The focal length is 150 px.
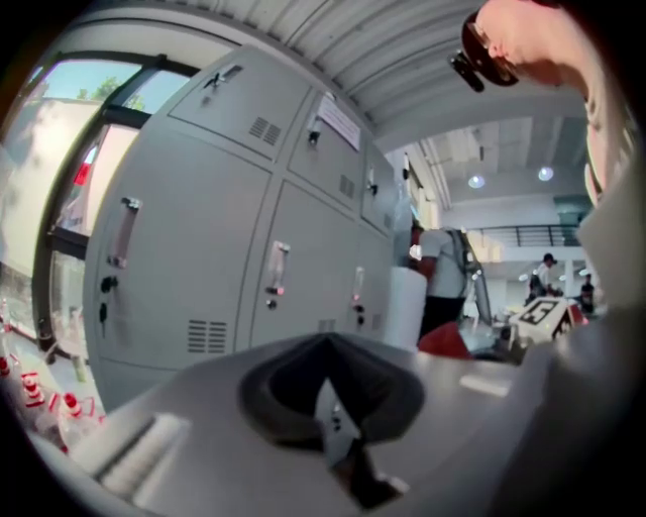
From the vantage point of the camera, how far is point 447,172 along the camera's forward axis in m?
4.275

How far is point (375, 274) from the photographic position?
0.589 m

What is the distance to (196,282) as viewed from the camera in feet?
0.694

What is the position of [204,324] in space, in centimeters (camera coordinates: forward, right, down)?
(21.4, -21.0, 11.7)

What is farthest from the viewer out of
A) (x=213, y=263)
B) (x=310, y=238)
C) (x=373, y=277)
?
(x=373, y=277)

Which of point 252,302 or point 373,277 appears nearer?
point 252,302

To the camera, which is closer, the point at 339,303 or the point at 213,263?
the point at 213,263

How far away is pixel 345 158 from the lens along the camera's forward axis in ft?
1.580

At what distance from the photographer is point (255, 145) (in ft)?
0.908

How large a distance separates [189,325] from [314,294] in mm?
276

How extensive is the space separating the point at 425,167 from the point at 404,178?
3.127m

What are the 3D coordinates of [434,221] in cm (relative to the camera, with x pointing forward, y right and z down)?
(541.0, 456.5, -150.2)

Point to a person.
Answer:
(441, 279)

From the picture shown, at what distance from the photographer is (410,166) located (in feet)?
13.867

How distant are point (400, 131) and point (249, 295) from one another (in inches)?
75.85

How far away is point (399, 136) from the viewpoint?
1284mm

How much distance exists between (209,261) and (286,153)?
300 mm

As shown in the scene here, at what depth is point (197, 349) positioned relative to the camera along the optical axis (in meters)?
0.200
